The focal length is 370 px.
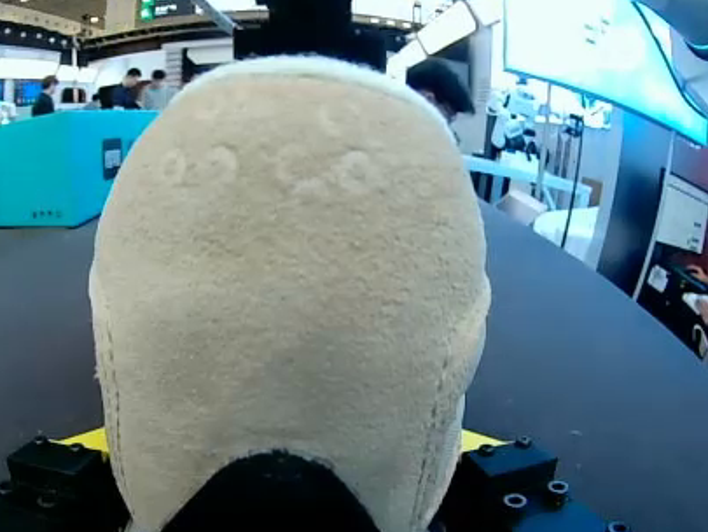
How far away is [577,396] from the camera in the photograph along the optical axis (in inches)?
6.99

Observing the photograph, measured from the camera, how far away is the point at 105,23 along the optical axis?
500.5 centimetres

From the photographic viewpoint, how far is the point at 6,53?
3739 millimetres

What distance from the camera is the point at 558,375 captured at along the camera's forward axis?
19.7cm

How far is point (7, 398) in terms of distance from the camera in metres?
0.107

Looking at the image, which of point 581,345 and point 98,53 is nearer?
point 581,345

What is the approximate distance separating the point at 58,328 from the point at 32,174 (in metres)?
0.279

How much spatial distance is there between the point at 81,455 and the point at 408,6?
7114mm

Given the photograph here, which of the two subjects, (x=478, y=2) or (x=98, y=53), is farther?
(x=98, y=53)

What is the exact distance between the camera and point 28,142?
0.285m

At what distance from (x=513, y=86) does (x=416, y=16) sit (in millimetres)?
4168

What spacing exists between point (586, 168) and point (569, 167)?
43.8 cm

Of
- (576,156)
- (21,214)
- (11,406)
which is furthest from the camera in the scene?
(576,156)

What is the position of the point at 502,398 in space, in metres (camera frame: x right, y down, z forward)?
(0.080, 0.066, 0.173)

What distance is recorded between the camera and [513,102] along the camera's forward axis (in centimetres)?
245.5

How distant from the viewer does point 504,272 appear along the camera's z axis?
0.355 metres

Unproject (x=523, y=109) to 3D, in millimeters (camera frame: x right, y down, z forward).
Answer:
(1341, -1179, 2445)

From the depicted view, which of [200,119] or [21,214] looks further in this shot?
[21,214]

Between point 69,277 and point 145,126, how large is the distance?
1.214 feet

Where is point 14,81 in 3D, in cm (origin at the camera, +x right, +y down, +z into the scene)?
(-612.2, -373.6, 409.1)

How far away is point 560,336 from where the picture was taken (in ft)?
0.794

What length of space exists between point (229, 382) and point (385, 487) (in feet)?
0.102

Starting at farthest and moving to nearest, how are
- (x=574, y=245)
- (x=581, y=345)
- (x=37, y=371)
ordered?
(x=574, y=245)
(x=581, y=345)
(x=37, y=371)
